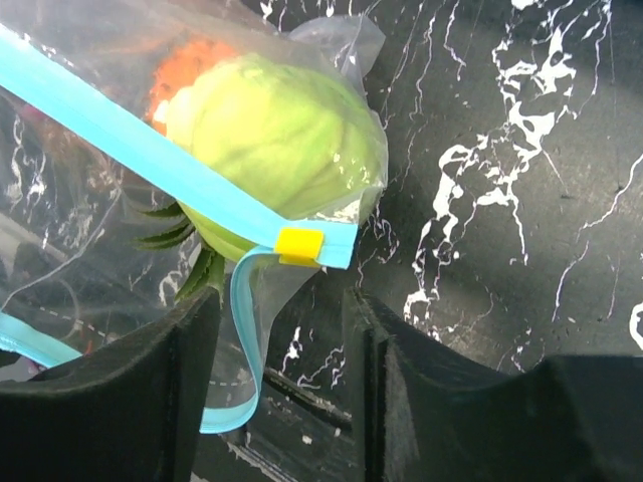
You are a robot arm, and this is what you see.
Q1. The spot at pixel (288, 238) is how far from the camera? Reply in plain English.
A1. About 5.4 inches from the camera.

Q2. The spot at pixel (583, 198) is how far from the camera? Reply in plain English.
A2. About 10.7 inches from the camera.

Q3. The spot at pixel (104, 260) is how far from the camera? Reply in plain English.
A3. About 16.8 inches from the camera.

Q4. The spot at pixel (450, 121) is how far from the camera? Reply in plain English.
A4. About 11.9 inches from the camera.

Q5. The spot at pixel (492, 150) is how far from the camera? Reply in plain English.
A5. About 11.5 inches from the camera.

